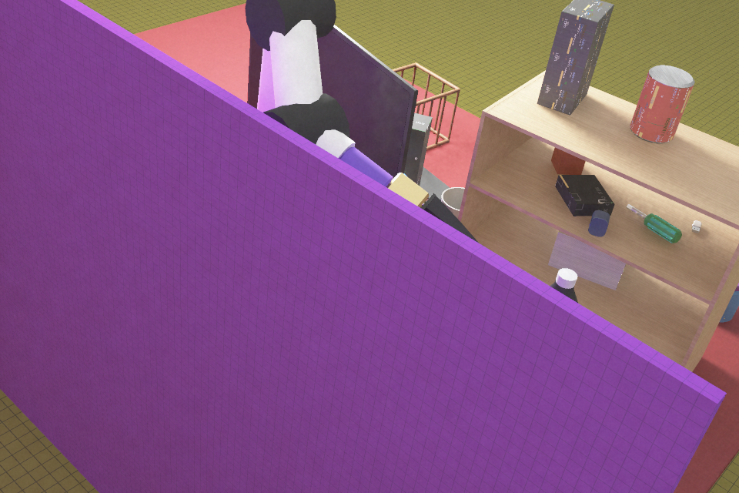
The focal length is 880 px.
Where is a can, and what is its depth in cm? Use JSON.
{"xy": [661, 104], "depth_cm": 141.6}
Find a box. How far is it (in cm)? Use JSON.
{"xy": [574, 54], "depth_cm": 144.5}
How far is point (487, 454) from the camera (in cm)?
103.7
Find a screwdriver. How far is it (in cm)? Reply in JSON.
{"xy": [659, 226], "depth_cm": 149.1}
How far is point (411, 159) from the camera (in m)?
1.895
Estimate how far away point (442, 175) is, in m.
2.121
